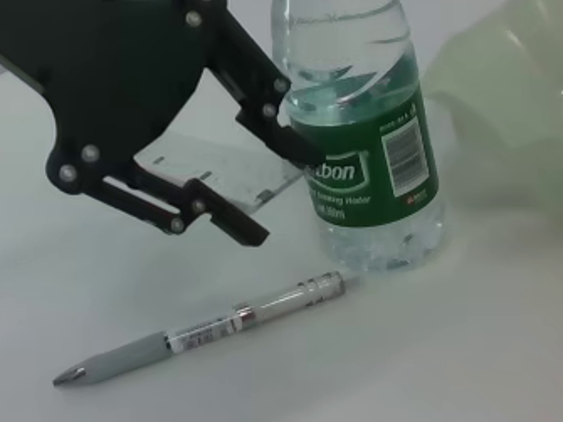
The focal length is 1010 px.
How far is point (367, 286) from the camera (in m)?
0.465
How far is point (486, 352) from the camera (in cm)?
40.7
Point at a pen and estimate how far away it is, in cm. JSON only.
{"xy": [158, 347], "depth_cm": 45.7}
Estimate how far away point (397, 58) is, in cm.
42.0
